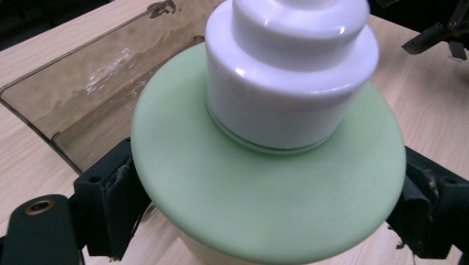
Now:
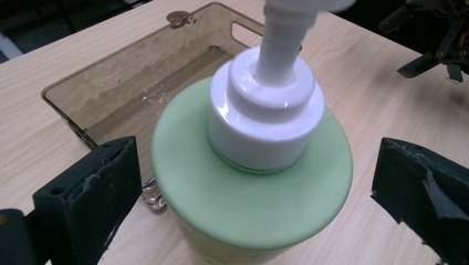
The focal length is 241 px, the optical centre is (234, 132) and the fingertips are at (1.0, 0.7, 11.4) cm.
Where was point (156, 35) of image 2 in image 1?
[131, 25]
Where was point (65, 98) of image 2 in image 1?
[28, 99]
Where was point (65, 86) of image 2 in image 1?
[27, 85]
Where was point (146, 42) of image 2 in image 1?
[120, 32]
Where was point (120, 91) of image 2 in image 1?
[95, 89]
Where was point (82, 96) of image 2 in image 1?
[50, 96]
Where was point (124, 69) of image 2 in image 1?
[97, 63]
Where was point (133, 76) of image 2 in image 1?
[108, 72]
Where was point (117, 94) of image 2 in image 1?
[92, 92]
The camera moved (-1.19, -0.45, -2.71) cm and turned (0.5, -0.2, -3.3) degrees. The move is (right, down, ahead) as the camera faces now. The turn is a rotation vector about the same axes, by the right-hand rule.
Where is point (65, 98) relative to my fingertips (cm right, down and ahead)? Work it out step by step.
Match in image 1: (28, 99)
Lens distortion: small
Without the rotation = (28, 99) rotated by (-0.5, 0.2, 3.3) degrees = (32, 90)
Parallax in x = 32 - 65 = -33 px
Pixels from centre = 32 - 234 = -202 px
Depth = (focal length * move right - pixels from centre * move ahead) / parallax = (241 * (-1.19) - (-202) * (-2.71)) / (-33) = (-286.79 - 547.42) / (-33) = -834.21 / (-33) = 25.3 cm
Right of the camera: about -17.9 cm
Down from the camera: about -3.6 cm
From the fingertips = (right, down, depth) - fingertips = (-17.9, -3.6, 25.3) - (1.0, 0.7, 11.4) = (-18.9, -4.3, 13.9) cm
If I closed now, would that point be between the fingertips? no
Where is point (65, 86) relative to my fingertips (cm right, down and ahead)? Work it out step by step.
Match in image 1: (27, 85)
Lens distortion: small
Without the rotation = (27, 85) rotated by (-0.5, 0.2, 3.3) degrees = (32, 76)
Parallax in x = 32 - 65 = -33 px
Pixels from centre = 32 - 234 = -202 px
Depth = (focal length * move right - pixels from centre * move ahead) / parallax = (241 * (-1.19) - (-202) * (-2.71)) / (-33) = (-286.79 - 547.42) / (-33) = -834.21 / (-33) = 25.3 cm
Right of the camera: about -17.9 cm
Down from the camera: about -4.9 cm
From the fingertips = (right, down, depth) - fingertips = (-17.9, -4.9, 25.3) - (1.0, 0.7, 11.4) = (-18.9, -5.6, 13.9) cm
If I closed now, would that point be between the fingertips? no
